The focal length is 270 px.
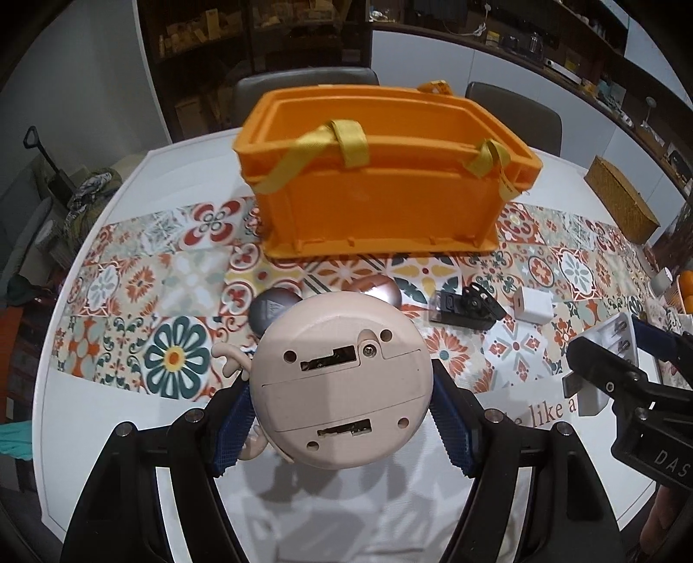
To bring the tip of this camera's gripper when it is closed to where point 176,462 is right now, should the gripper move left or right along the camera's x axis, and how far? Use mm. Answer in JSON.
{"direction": "left", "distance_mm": 45}

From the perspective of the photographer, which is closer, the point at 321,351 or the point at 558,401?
the point at 321,351

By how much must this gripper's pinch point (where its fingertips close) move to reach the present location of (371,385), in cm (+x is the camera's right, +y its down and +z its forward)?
(1.0, -0.4, -4.3)

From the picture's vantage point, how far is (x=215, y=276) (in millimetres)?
288

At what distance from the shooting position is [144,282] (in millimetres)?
284

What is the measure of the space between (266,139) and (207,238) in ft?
0.543

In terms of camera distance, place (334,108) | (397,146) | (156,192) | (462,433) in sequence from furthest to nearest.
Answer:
(156,192) → (334,108) → (397,146) → (462,433)

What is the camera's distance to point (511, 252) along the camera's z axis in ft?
1.029

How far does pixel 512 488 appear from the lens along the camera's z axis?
0.043m

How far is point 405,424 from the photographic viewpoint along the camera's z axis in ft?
0.287

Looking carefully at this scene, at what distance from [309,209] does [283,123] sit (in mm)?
167

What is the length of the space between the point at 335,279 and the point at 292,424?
0.213 meters

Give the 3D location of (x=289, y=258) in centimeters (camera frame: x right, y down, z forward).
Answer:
(-6.2, -4.2, 30.1)

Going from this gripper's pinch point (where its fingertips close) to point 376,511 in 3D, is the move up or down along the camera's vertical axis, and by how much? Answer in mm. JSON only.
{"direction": "down", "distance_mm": 148}

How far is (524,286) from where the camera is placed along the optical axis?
11.21 inches

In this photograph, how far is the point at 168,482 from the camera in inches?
6.59

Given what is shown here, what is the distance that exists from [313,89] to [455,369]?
36.9 cm

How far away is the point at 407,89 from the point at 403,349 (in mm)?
359

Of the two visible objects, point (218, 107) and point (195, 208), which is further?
point (218, 107)

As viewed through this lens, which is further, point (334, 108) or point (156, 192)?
point (156, 192)

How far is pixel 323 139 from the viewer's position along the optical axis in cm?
17.3

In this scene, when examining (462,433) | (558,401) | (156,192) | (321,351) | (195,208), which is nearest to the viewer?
(462,433)

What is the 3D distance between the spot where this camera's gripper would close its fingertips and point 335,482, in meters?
0.134

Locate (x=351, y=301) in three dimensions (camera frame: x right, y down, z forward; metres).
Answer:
(0.003, 0.002, 0.094)

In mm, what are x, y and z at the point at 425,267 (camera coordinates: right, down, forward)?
(95, -31, 296)

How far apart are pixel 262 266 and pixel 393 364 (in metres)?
0.239

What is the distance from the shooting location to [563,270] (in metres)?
0.301
